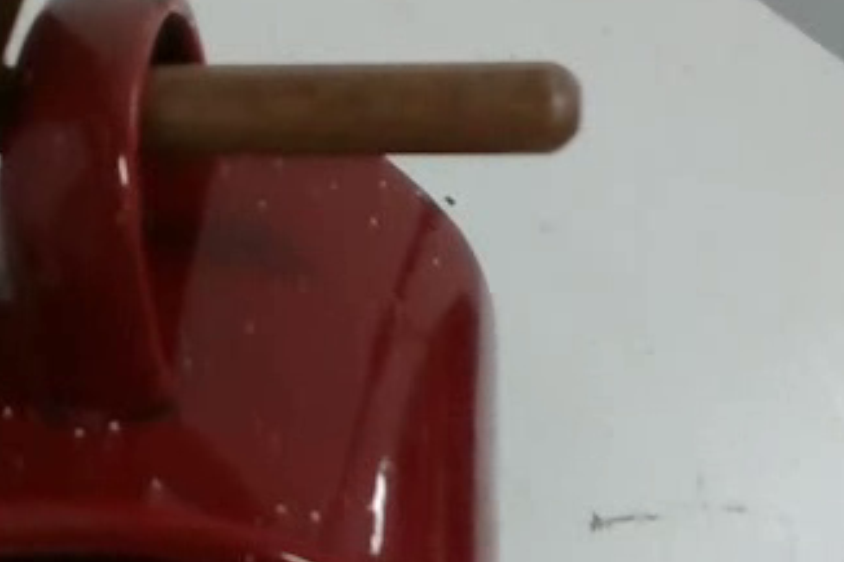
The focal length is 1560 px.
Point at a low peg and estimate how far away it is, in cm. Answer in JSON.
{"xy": [358, 112], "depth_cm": 16.1}
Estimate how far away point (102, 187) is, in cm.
15.5
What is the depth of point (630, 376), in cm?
42.6
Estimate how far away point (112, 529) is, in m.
0.147
